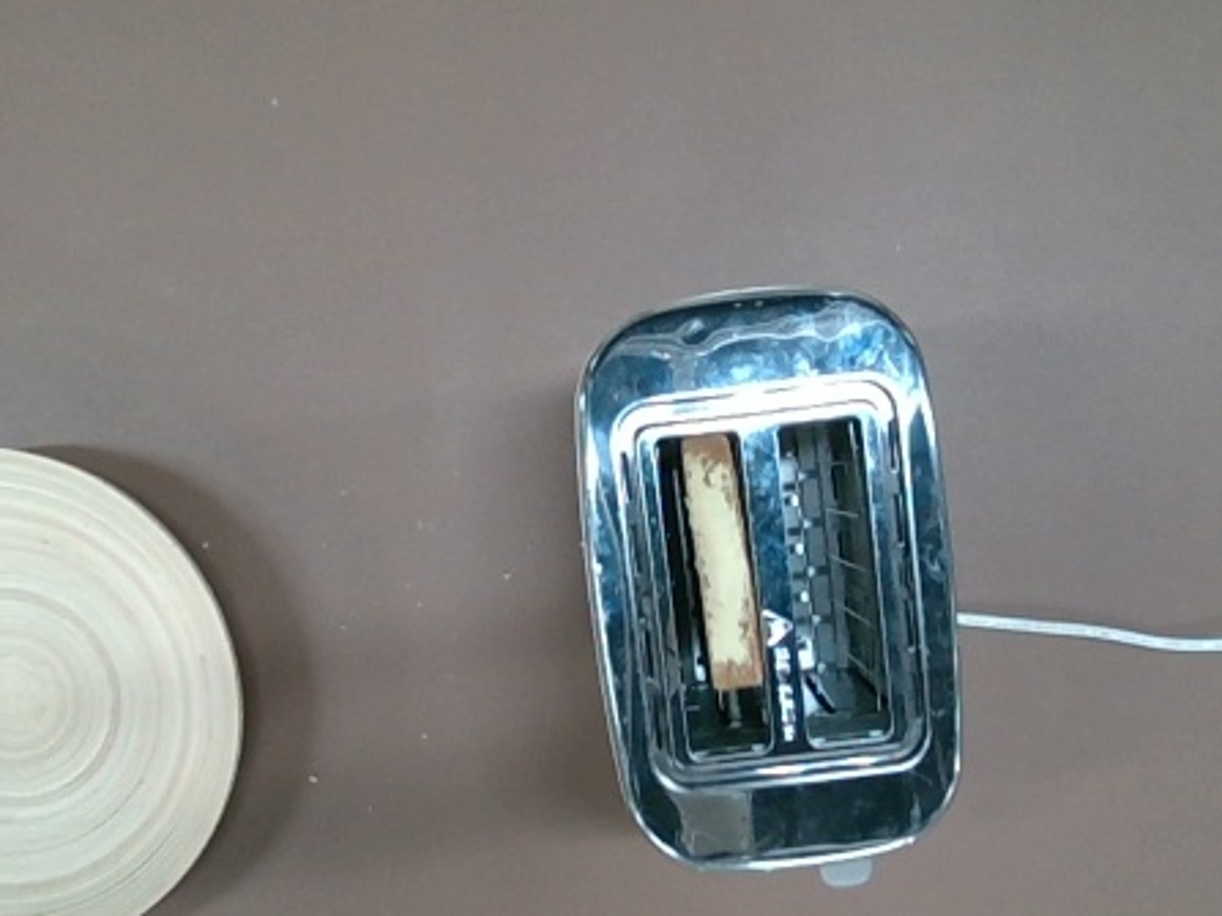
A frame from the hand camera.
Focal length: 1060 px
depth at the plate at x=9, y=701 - 62.6 cm.
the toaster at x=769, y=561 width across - 15.7 cm.
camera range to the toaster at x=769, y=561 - 45.4 cm.
